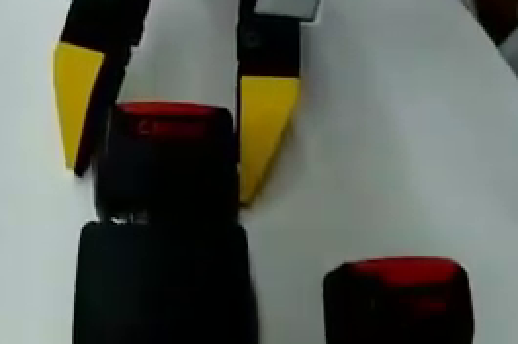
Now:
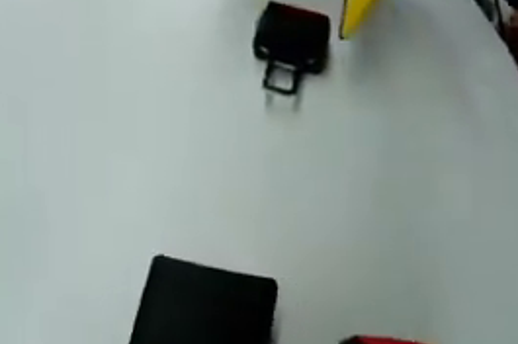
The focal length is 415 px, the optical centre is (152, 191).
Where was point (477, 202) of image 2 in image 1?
[429, 110]
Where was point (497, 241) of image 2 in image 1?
[459, 147]
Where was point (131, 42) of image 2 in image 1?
[16, 8]
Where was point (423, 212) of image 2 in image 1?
[375, 128]
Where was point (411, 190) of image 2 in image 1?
[356, 108]
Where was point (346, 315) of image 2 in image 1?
[322, 257]
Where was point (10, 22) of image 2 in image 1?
out of view
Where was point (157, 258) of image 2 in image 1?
[83, 237]
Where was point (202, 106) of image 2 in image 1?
hidden
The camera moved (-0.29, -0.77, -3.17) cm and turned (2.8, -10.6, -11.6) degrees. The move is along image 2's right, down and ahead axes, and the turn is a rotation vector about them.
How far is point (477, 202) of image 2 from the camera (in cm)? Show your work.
Match in image 1: (429, 110)
Lens distortion: too large to triangulate
Depth ≈ 18.8 cm
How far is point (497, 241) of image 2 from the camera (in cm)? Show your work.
Match in image 1: (459, 147)
Lens distortion: too large to triangulate
Depth ≈ 17.4 cm
